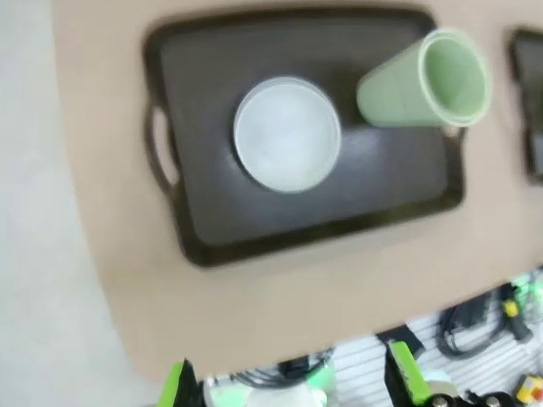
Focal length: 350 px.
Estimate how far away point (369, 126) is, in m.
0.457
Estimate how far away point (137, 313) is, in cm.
42.2
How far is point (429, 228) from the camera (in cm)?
52.6
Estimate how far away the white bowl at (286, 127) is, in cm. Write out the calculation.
Actual size ≈ 14.1 cm
Opposite edges: (287, 77), (287, 192)
Size in pixels = 192 − 77 = 115 px
Depth = focal length × actual size / size in pixels = 350 × 14.1 / 115 = 42.9 cm
